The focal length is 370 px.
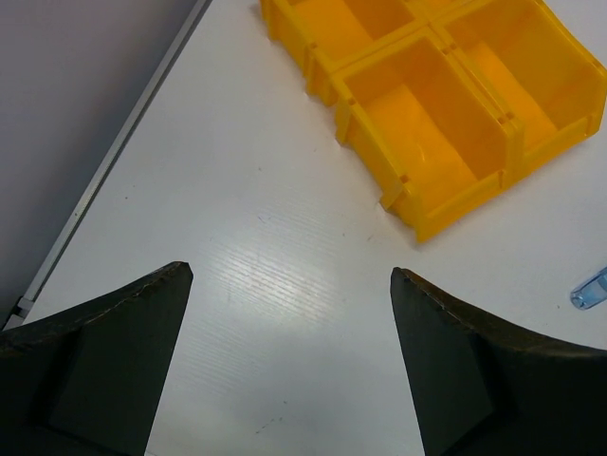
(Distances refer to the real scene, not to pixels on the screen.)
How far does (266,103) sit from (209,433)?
350 millimetres

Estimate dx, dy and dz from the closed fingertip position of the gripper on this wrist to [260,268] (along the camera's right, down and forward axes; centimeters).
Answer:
(-3.8, 2.1, 23.4)

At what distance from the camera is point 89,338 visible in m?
0.082

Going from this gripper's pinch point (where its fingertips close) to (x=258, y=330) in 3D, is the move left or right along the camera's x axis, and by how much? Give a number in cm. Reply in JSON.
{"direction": "left", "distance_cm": 3.9}

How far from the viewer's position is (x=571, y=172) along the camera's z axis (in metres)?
0.414

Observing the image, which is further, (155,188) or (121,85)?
(121,85)

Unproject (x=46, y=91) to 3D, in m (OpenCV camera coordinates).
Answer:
(-0.248, -0.135, 0.356)

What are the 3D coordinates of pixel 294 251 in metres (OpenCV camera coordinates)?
(-0.009, 0.021, 0.388)

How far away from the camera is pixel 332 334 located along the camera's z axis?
14.52 inches

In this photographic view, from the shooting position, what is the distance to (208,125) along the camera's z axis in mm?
421

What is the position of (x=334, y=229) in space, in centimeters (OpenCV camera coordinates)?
(3.2, -0.2, 39.4)

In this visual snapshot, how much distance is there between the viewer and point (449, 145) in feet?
1.362

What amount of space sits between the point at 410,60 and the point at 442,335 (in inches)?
14.11

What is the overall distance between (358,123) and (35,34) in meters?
0.297

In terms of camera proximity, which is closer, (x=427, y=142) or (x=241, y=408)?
(x=241, y=408)

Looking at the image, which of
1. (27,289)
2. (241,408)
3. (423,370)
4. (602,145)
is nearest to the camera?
(423,370)

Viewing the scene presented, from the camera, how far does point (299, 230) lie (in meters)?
0.394

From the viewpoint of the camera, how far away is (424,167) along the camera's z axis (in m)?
0.410

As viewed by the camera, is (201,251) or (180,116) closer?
(201,251)

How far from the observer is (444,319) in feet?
0.303

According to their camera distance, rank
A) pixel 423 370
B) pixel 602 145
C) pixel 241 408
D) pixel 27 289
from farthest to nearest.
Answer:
pixel 602 145
pixel 27 289
pixel 241 408
pixel 423 370

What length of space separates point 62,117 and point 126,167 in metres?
0.078

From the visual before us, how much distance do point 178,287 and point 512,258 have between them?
36.6 centimetres

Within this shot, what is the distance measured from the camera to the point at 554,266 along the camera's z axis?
0.388m

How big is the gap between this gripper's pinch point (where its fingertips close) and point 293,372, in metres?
0.242

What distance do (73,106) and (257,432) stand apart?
1.253 feet

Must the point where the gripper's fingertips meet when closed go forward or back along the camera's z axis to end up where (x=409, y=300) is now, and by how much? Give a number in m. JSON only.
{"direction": "back", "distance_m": 0.026}
